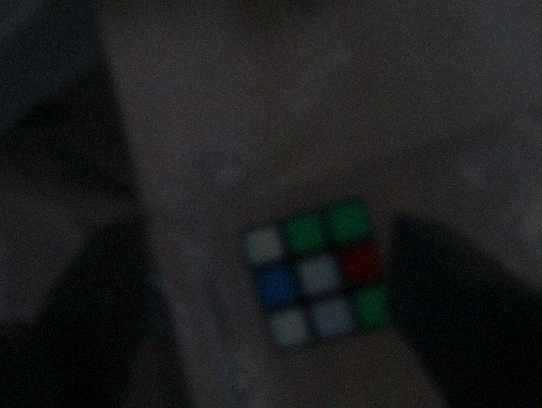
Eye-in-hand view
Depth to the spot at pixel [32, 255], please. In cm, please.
It's roughly 9.7cm from the lens.
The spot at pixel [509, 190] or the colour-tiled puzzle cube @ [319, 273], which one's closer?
Going with the colour-tiled puzzle cube @ [319, 273].
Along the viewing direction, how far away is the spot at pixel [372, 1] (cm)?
Roughly 26.5cm.
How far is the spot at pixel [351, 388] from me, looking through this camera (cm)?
Close to 24.6cm.
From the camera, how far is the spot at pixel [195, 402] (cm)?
25.8cm, roughly.
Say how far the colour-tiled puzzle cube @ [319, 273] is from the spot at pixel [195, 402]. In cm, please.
They're about 12.2cm apart.
